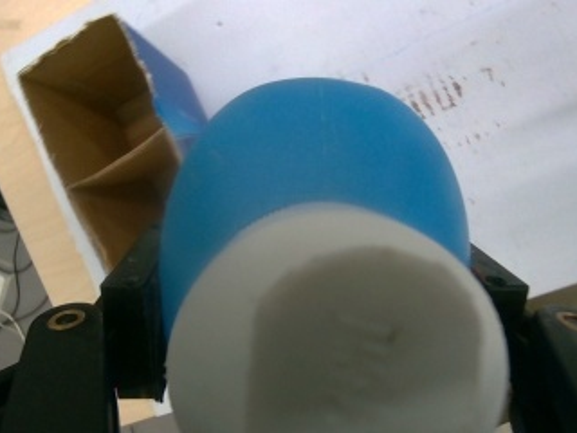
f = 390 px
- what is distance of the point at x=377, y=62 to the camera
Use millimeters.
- ~426 mm
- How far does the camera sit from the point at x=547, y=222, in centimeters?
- ~43.4 cm
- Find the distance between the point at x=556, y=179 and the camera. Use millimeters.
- ~428 mm
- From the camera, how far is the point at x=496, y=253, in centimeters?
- ~44.2 cm
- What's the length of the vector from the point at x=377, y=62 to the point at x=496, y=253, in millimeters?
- ~243 mm
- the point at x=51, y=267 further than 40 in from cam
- nope
